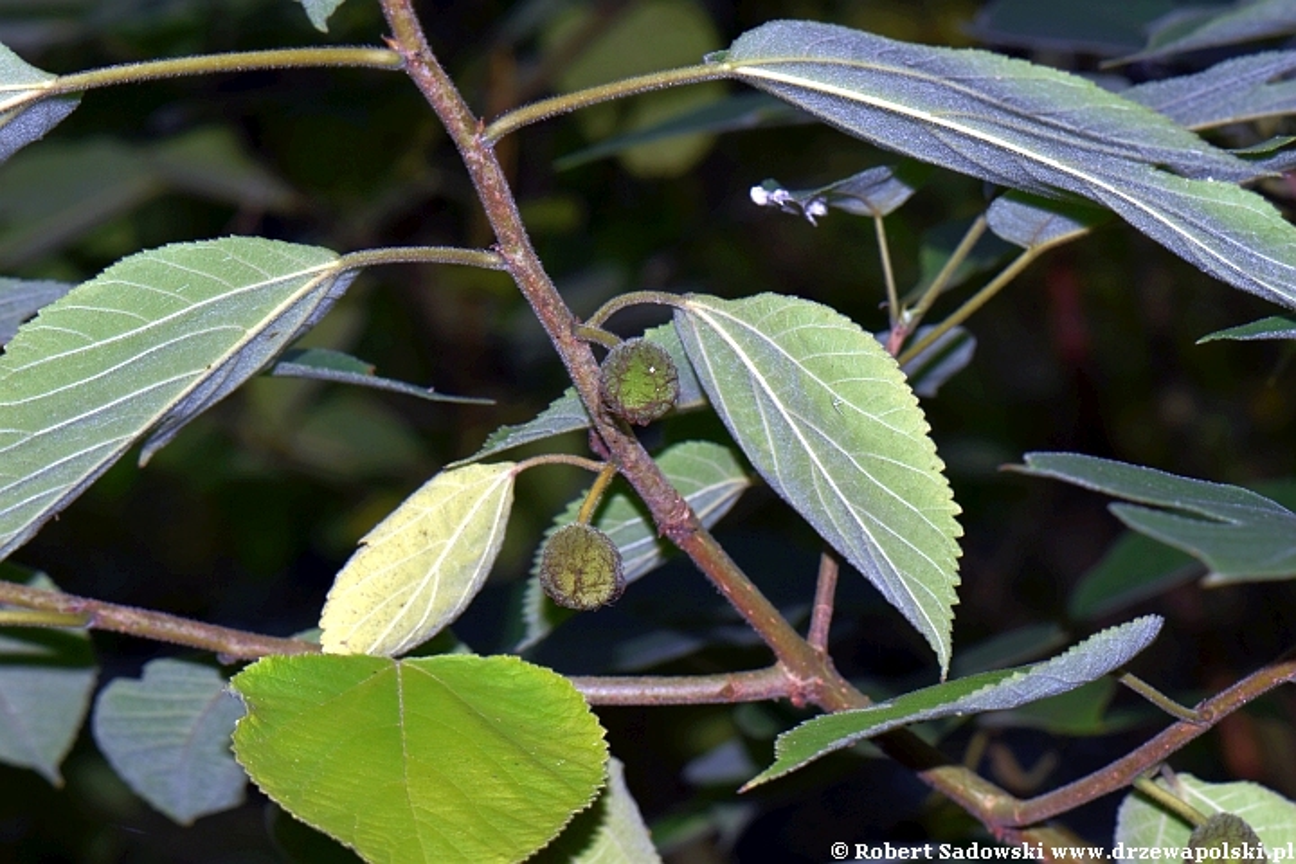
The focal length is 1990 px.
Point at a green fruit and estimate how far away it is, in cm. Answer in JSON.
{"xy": [582, 567], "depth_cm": 43.1}
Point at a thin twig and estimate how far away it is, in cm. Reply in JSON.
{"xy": [823, 602], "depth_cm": 48.1}
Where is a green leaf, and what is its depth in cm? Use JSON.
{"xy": [963, 695], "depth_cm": 38.8}
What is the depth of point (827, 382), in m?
0.421
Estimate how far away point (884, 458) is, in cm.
41.5
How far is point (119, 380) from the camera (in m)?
0.414
